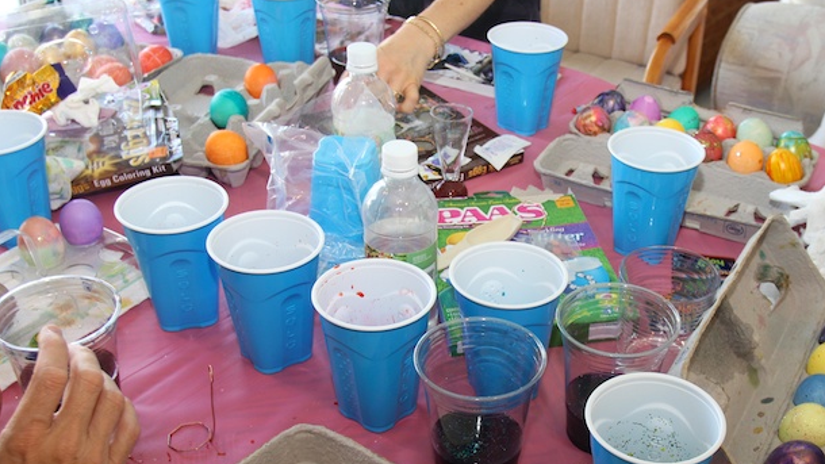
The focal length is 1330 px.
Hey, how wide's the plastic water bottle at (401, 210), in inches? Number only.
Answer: 2.4
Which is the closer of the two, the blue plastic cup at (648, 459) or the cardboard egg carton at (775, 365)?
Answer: blue plastic cup
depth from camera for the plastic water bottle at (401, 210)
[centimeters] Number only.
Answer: 107.9
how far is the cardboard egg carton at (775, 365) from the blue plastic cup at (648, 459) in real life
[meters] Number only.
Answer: 0.197
